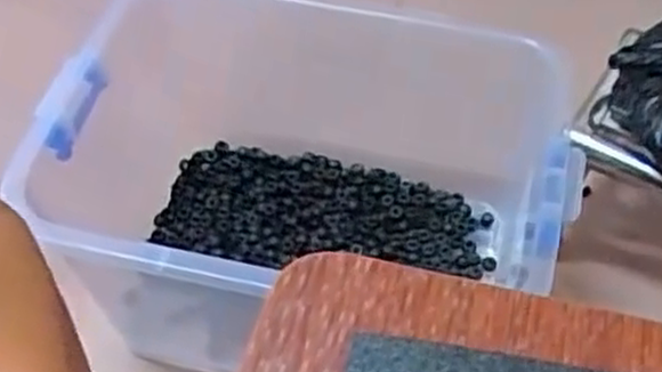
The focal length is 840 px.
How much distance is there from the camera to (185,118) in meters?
1.364

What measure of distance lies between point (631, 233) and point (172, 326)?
56.9 centimetres

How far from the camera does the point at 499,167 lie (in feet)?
4.169

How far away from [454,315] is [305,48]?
918 millimetres

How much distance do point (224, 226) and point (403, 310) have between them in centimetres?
67.6

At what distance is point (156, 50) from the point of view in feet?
4.323

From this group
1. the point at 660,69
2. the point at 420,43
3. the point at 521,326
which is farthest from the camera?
the point at 420,43

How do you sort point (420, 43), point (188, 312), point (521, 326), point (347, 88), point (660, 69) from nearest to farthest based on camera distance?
point (521, 326)
point (660, 69)
point (188, 312)
point (420, 43)
point (347, 88)

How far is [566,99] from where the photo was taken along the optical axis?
1.138 meters

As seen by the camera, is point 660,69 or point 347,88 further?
point 347,88

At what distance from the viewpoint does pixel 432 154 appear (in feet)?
4.271

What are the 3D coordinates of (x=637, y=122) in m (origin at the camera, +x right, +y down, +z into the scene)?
(0.295, -0.061, 0.791)

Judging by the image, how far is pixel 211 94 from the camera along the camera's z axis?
1.331 metres

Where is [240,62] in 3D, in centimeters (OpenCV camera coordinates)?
(-13.6, -18.7, 128.7)

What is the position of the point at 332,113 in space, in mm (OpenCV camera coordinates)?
(4, -110, 1279)

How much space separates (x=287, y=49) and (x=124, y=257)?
62.3 cm

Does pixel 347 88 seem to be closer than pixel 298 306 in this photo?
No

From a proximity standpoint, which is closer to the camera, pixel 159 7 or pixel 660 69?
pixel 660 69

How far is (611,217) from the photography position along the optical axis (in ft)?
3.427

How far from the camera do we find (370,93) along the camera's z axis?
4.061 ft

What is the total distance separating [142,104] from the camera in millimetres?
1365

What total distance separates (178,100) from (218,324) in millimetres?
552

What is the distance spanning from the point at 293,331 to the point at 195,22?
0.971 meters
